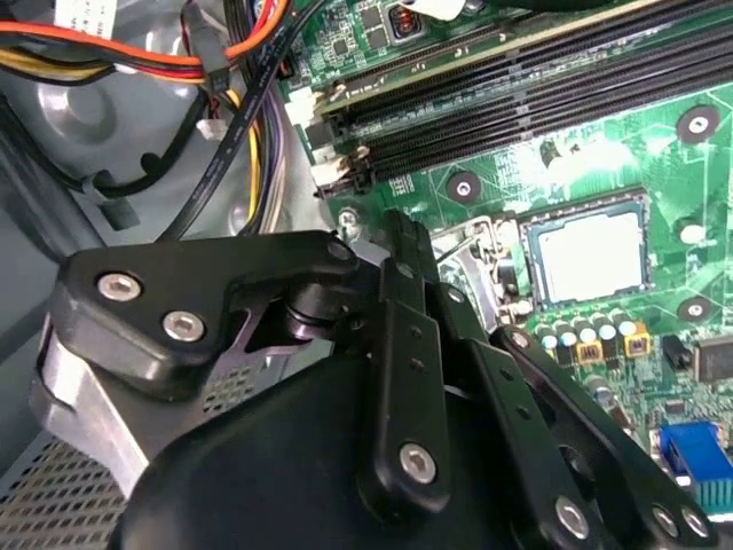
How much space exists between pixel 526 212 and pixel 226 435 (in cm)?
13.7

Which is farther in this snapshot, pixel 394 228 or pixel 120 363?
pixel 394 228

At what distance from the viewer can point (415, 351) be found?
0.289 feet

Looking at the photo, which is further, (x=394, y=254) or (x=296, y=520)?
(x=394, y=254)

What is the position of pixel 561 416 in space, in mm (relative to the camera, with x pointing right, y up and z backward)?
(45, -33, -103)

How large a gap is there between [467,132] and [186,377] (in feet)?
0.389

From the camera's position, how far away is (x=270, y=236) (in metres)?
0.105

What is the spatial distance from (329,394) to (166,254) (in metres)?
0.040

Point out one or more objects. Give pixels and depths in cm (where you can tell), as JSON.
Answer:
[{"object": "cpu", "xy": [590, 256], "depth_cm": 16.5}, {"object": "nearby cables", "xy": [246, 69]}]

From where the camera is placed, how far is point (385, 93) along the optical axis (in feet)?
0.469

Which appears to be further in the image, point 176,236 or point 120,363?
point 176,236

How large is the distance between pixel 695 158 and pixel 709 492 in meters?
0.144

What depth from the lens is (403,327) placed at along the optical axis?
3.68 inches

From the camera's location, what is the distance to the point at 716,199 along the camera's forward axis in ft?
0.509

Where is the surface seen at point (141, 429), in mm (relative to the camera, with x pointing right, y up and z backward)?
(-33, -23, -66)

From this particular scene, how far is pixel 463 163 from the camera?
15.9cm

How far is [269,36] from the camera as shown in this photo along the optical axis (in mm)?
117

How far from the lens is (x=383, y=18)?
136 mm
